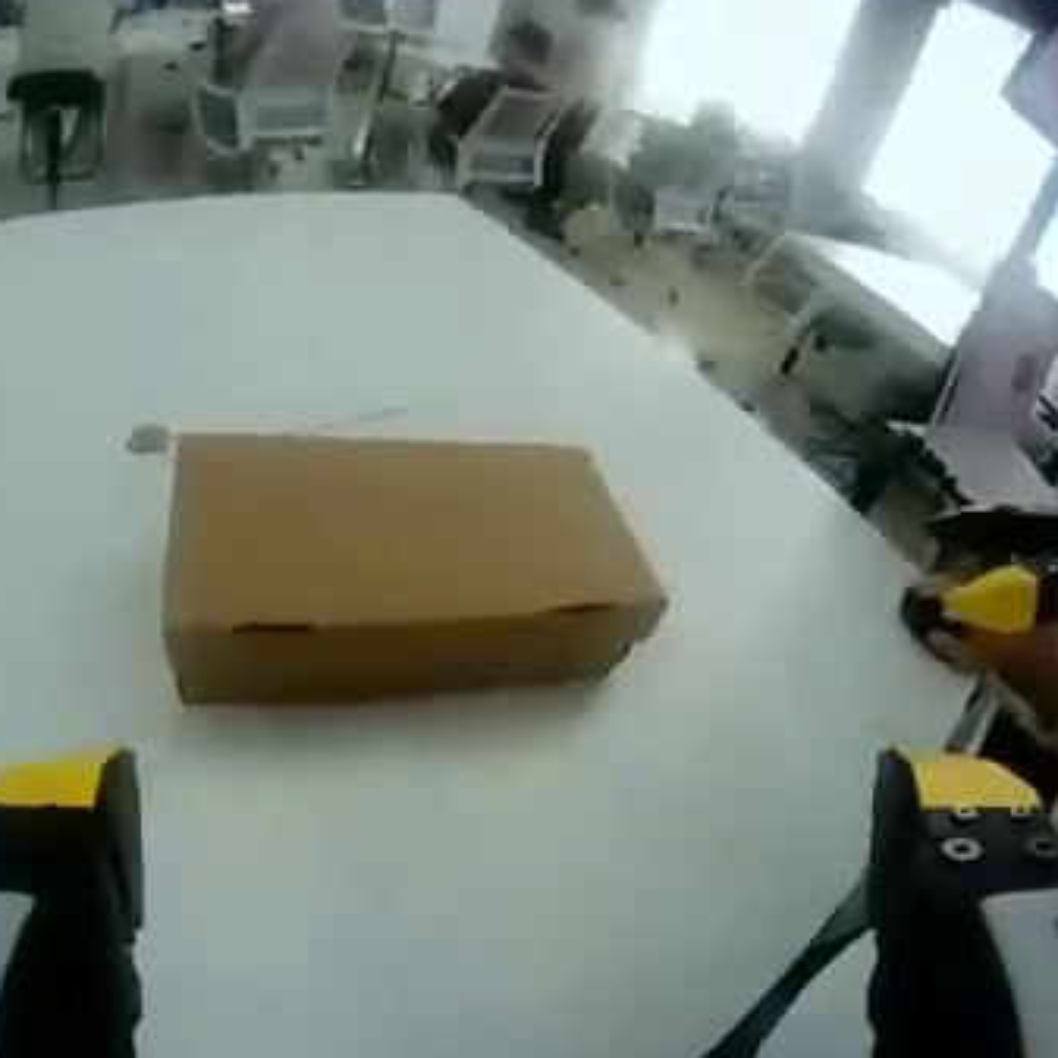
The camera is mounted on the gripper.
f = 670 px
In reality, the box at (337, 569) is 16 centimeters wide.
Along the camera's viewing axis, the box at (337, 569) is 36 centimeters out.
